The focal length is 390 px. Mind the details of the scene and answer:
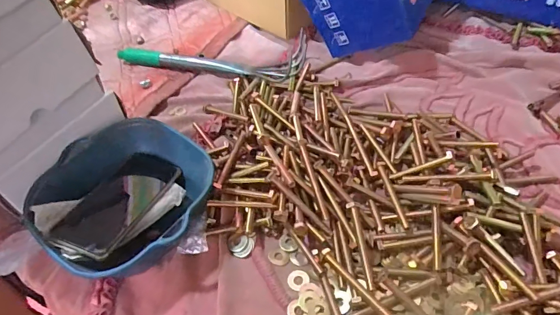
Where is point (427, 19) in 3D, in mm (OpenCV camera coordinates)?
(296, -276, 780)

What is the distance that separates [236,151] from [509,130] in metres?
0.406

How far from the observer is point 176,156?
1.639 feet

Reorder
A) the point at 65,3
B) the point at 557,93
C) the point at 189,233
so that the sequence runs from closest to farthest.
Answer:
the point at 189,233
the point at 557,93
the point at 65,3

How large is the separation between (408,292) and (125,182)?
430 millimetres

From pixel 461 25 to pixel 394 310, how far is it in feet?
1.930

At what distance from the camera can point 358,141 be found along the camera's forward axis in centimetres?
54.2

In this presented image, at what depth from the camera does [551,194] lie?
19.94 inches

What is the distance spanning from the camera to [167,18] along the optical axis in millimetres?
808

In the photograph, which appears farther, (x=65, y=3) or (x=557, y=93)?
(x=65, y=3)

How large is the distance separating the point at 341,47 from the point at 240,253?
1.356 ft

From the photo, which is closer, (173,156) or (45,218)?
(45,218)

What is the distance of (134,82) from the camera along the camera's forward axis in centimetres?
67.7

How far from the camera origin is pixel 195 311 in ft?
1.333

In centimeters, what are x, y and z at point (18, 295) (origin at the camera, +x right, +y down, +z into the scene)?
(-33.6, 17.7, 49.9)

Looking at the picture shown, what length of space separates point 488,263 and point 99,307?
0.431 meters

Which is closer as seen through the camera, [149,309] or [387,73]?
[149,309]

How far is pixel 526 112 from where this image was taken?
59.3 centimetres

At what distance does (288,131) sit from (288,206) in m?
0.138

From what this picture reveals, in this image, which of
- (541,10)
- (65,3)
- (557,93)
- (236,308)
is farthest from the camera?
(65,3)

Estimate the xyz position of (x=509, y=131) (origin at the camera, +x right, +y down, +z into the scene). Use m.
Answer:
(0.341, -0.038, 0.578)

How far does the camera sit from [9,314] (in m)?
0.494

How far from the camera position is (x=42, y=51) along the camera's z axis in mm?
415
